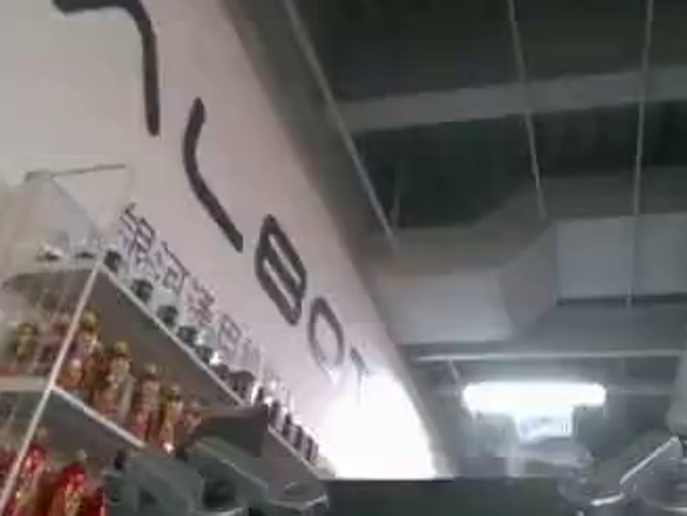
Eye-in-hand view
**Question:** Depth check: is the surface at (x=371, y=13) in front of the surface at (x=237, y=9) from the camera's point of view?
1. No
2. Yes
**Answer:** 1

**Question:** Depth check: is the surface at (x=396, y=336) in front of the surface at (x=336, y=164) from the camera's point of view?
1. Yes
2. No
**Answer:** 2

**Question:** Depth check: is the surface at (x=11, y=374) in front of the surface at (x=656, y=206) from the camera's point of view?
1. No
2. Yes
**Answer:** 2

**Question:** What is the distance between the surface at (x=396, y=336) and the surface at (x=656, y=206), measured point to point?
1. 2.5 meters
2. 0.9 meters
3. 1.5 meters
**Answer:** 1

